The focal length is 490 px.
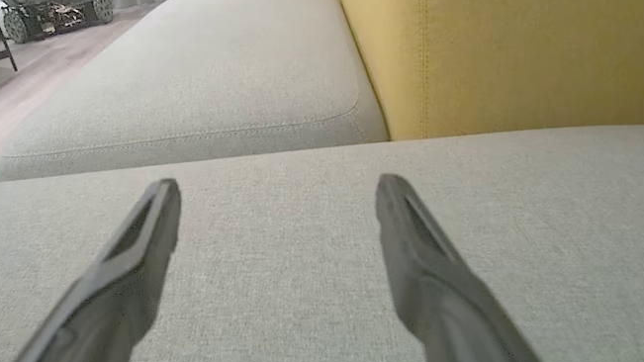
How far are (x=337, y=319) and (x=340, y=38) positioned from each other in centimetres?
71.6

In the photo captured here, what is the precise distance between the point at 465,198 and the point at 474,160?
65mm

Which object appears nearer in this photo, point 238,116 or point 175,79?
point 238,116

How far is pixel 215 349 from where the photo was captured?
25.6cm

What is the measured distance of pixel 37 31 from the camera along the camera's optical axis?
114.70 inches

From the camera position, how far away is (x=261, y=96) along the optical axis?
2.133ft

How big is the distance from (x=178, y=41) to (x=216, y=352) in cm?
74.9

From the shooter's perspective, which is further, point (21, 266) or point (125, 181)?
point (125, 181)

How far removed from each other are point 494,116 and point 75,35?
9.900ft

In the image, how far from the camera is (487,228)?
0.33 m

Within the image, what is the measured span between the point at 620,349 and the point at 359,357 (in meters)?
0.12

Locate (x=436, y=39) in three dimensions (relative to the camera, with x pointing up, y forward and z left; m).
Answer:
(0.149, 0.520, -0.120)

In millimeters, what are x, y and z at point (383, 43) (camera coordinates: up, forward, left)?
(180, 637, -79)

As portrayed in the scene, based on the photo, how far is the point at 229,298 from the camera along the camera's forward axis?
0.28 m

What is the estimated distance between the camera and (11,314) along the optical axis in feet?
0.94

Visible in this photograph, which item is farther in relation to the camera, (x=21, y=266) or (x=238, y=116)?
(x=238, y=116)

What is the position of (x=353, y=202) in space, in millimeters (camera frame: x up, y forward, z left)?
(-15, 365, -22)

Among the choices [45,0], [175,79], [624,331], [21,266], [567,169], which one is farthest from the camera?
[45,0]

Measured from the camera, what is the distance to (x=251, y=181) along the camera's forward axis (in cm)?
41.0

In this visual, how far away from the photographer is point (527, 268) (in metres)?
0.29

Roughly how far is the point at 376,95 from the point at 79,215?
47.3 centimetres

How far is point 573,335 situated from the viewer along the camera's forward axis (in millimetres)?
253

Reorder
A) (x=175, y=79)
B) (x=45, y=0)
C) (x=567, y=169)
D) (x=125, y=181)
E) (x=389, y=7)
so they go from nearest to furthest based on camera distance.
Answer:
1. (x=567, y=169)
2. (x=125, y=181)
3. (x=389, y=7)
4. (x=175, y=79)
5. (x=45, y=0)
